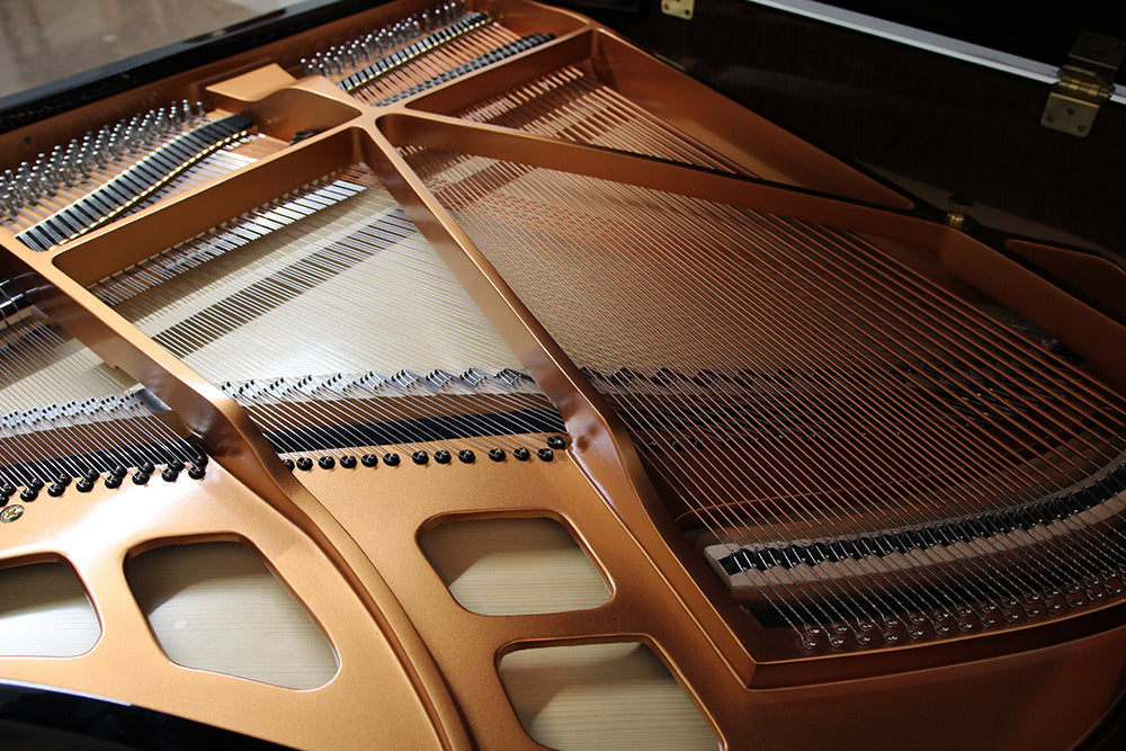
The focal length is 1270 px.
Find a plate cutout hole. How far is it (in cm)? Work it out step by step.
Location: (229, 615)
Edge pixels: (130, 561), (334, 673)
Span in the image = √((334 − 130)² + (673 − 561)²) = 233 px
Real span ≈ 20.0 cm
Distance from the camera = focal length × real span ÷ span in the image = 1270 × 20.0 ÷ 233 = 109.0 cm
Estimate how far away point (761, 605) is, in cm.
109.4
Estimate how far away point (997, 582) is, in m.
1.112
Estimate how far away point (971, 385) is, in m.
1.263
